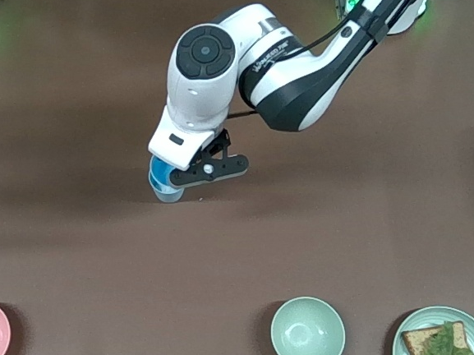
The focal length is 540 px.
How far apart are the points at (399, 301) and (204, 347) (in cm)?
38.7
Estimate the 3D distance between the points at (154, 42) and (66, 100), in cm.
24.4
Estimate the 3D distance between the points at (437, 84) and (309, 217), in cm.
44.3
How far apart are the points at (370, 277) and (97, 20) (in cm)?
83.2
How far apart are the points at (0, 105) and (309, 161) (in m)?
0.691
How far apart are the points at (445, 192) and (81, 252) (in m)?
0.762
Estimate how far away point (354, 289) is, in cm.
105.6
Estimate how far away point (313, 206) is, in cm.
111.5
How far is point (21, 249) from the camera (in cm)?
110.0
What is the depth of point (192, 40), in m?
0.620
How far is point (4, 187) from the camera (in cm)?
114.8
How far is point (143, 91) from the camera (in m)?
1.214
